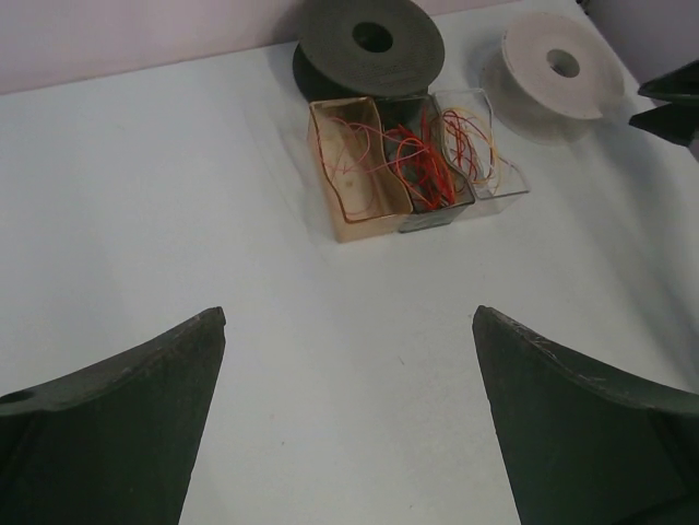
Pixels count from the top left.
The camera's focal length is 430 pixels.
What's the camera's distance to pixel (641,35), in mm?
Around 780 mm.

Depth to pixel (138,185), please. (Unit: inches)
Around 19.1 in.

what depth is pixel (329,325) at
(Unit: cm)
Around 47.7 cm.

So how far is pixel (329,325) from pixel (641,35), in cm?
Around 80.3 cm.

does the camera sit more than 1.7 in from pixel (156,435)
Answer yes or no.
Yes.

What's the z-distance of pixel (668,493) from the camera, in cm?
Around 6.1 cm.

